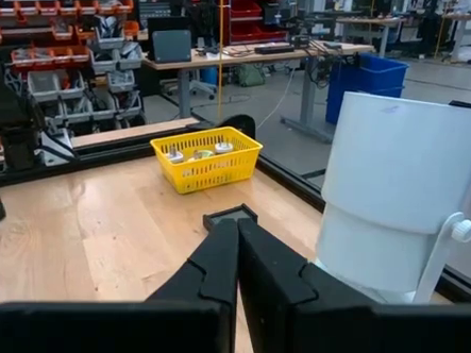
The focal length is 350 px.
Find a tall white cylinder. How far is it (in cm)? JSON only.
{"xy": [406, 145], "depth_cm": 24.2}
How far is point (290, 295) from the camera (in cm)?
6.1
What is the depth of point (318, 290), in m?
0.062
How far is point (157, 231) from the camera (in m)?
0.450
